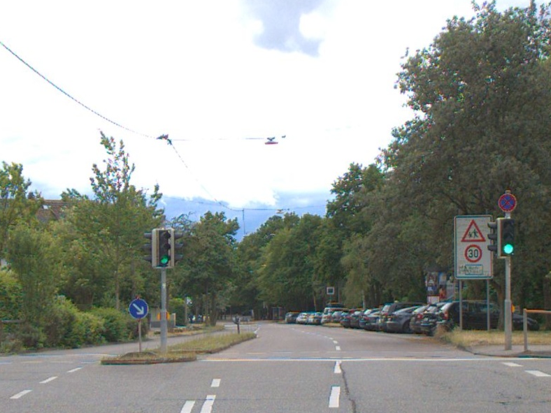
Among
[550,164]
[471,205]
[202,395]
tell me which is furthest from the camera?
[471,205]

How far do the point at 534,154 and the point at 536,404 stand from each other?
24.7 m

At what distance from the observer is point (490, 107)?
35.9 m

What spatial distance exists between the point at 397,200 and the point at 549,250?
16.9ft

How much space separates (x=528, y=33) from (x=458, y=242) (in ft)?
22.2

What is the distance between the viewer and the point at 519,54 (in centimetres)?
3648

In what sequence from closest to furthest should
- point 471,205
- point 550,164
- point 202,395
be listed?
point 202,395 < point 550,164 < point 471,205

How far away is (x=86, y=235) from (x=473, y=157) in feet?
63.4

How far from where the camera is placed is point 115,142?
48925 millimetres

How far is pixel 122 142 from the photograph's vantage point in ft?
161

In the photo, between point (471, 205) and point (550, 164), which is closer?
point (550, 164)

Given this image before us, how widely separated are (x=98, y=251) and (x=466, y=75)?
26.3 metres

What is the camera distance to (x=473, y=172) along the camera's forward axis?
35.9 metres

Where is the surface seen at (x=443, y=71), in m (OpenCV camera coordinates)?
(5.52, -4.21, 37.77)

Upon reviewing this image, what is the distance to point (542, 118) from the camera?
117 ft

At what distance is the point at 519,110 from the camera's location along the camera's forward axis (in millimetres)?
35647

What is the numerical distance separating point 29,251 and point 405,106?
13863mm

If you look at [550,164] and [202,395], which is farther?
[550,164]

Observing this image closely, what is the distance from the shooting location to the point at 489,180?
1404 inches

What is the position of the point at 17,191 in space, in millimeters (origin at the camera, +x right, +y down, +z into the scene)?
(-15075, -848, 65595)

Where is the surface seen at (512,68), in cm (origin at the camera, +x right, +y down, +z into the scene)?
(728, -403, 3553)

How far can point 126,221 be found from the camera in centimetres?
4744

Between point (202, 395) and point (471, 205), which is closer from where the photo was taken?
point (202, 395)
